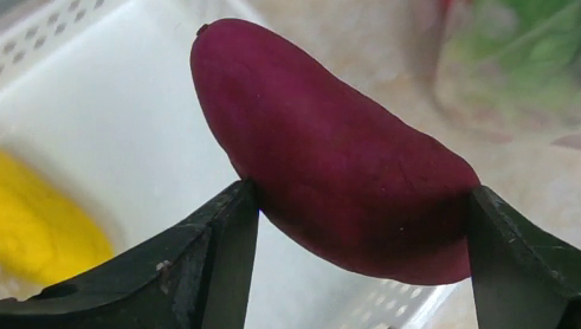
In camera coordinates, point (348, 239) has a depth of 14.1 cm.
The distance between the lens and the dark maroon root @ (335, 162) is 13.2 cm.
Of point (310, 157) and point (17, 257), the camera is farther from point (17, 257).
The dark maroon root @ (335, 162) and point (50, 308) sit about 7.9 cm from each other.
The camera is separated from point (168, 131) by 36.8 cm.
